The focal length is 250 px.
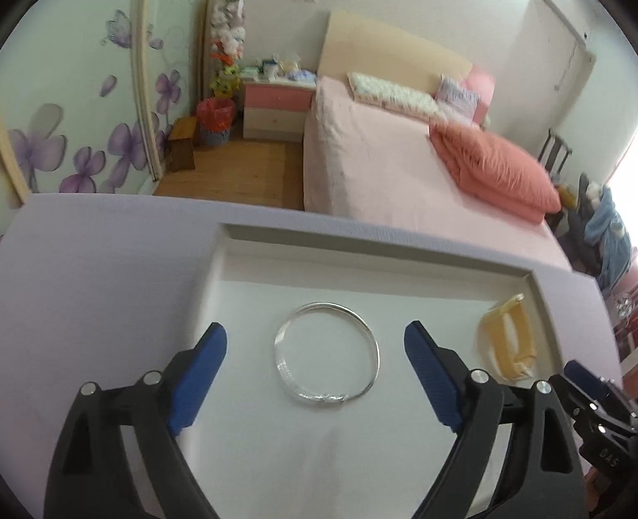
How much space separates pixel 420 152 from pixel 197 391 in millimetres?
1260

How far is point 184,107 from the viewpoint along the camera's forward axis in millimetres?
1328

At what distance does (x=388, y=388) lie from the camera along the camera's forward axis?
152mm

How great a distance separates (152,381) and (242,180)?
1425 millimetres

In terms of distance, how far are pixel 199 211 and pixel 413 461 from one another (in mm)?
263

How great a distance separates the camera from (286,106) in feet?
4.704

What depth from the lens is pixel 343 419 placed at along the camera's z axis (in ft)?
0.443

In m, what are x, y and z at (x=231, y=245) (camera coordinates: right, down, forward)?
(-0.060, -0.009, 0.169)

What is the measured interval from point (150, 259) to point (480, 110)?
2447mm

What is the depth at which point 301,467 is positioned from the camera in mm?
112

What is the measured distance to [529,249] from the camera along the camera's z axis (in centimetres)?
85.8

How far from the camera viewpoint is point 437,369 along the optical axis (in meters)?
0.078

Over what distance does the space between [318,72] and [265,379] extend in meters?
1.930

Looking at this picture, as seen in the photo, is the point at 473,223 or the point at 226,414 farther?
the point at 473,223

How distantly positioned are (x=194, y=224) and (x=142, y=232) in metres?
0.050

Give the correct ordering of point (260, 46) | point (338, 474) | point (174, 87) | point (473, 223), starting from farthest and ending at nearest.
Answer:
1. point (260, 46)
2. point (174, 87)
3. point (473, 223)
4. point (338, 474)

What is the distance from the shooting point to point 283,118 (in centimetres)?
150.3

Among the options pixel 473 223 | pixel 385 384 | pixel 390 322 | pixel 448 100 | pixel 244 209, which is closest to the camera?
pixel 385 384

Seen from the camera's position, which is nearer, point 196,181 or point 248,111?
point 196,181

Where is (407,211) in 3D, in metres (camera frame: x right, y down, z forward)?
(0.289, -0.156, 0.782)

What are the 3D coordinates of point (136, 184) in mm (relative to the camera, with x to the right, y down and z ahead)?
(-937, -387, 1012)

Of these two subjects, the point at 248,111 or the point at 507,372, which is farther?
the point at 248,111

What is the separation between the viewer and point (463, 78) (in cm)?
140.7
